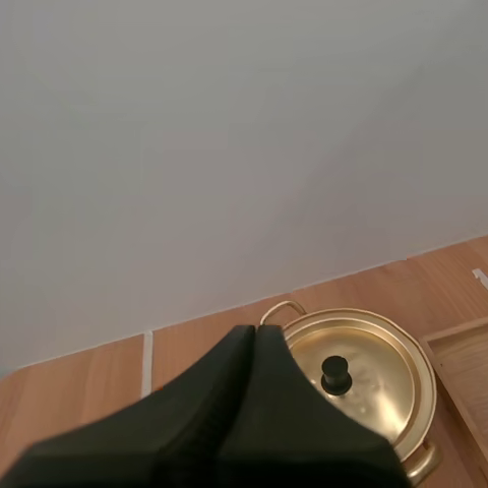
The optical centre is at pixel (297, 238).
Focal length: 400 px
What are the coordinates, in millimeters, of the black knob in a camera-centered frame with axes x right, y up, z backward? Answer: (34, -122, -341)
